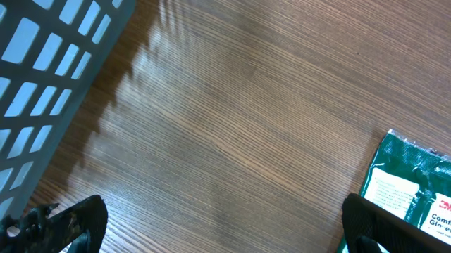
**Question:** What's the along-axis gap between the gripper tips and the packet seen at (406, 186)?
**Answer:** 12.4 cm more.

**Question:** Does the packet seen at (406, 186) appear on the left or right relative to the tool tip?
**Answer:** Right, no doubt.

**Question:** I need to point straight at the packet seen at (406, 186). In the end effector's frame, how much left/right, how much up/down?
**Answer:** Move 19.8 cm right and 9.5 cm down.

